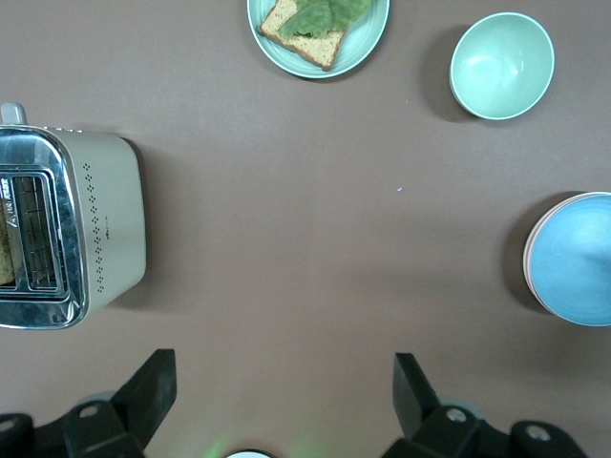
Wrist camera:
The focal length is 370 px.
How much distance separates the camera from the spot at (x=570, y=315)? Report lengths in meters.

Looking through the camera, the spot at (x=570, y=315) is about 0.57 m away.

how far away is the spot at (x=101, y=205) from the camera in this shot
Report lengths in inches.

The distance between the lens and the spot at (x=101, y=205) is 19 in.

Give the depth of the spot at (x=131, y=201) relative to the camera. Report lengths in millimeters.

Relative to the camera, the spot at (x=131, y=201) sits at a depth of 552 mm.

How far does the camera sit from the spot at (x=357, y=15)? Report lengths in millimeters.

The estimated depth of the spot at (x=357, y=15) from the camera is 516 mm.

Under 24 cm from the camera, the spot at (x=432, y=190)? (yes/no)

no

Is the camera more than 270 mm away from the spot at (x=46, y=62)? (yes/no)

yes

